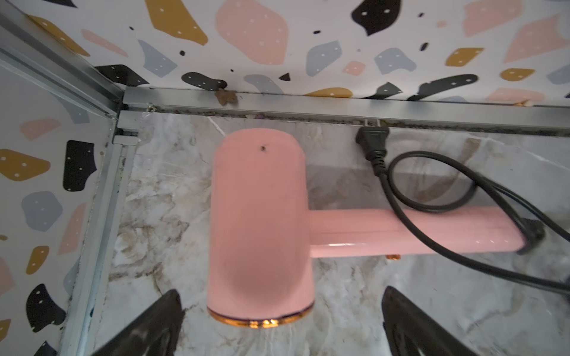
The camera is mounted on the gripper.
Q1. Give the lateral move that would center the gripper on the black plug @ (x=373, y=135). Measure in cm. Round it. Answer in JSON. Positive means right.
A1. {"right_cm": 8}

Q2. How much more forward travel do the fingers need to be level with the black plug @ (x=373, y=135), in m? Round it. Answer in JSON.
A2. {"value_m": 0.12}

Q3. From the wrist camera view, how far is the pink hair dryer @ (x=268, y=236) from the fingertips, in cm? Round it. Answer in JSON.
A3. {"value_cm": 4}

